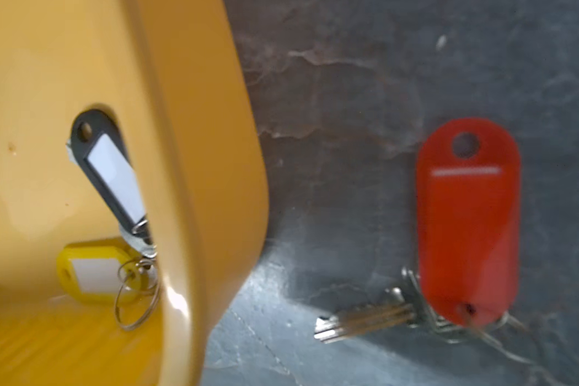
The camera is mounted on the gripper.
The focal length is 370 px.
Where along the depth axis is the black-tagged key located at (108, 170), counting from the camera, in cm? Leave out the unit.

12.5

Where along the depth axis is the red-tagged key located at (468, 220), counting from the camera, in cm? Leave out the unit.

9.3

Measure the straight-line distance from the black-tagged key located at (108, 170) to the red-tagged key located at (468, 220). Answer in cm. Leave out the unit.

10.8

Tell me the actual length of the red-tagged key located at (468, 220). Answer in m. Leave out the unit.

0.050

